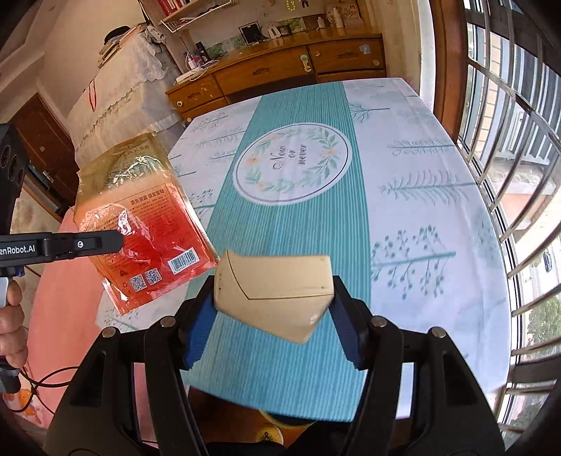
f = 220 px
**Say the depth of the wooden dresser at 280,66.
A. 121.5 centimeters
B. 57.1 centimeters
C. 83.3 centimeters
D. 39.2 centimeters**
C

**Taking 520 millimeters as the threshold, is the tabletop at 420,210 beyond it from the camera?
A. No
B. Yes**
A

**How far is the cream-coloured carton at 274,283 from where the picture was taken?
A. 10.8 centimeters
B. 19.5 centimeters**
A

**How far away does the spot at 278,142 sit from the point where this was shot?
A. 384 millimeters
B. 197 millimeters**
A

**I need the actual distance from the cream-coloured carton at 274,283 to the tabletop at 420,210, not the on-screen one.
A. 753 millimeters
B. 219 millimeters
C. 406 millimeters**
B

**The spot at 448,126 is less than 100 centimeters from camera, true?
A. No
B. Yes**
B

